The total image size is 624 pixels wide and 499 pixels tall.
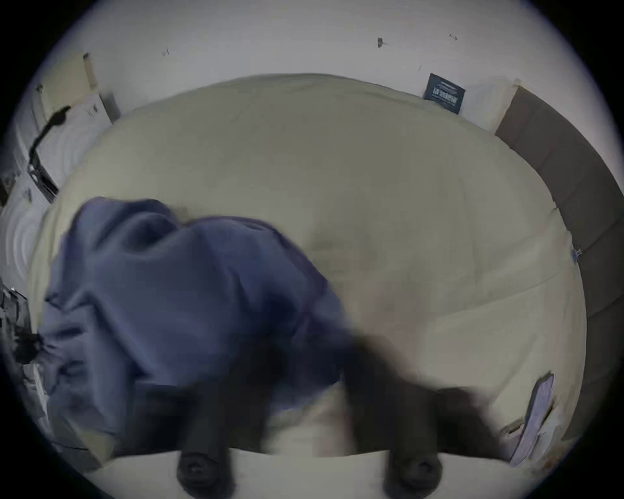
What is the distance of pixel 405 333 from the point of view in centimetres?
11.3

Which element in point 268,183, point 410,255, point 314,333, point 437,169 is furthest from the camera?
point 437,169

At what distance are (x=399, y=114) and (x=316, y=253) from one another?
354mm

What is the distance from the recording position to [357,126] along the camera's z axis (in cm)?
23.2

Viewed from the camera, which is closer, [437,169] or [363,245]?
[363,245]

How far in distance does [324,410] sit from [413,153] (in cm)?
29.3

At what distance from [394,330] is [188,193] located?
0.753 ft

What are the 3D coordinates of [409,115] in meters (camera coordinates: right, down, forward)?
(0.204, -0.282, 0.285)

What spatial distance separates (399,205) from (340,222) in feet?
0.212

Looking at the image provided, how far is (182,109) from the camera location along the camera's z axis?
32.4 cm

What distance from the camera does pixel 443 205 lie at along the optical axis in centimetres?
16.5

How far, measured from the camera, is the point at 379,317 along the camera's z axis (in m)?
0.118

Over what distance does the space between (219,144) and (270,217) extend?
6.24 inches

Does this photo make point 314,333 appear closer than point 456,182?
Yes

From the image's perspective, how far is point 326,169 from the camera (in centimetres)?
18.1

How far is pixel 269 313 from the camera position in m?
0.103

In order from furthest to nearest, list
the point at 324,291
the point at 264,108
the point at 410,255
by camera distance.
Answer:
the point at 264,108
the point at 410,255
the point at 324,291

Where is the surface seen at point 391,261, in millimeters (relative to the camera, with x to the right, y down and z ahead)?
(62, 9, 137)

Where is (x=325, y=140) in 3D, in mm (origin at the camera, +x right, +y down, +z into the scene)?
(16, -138, 208)

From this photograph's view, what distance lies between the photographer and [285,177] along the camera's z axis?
174 millimetres

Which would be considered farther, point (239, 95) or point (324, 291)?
point (239, 95)

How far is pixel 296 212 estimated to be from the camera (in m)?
0.154

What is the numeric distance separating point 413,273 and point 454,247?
0.060 m
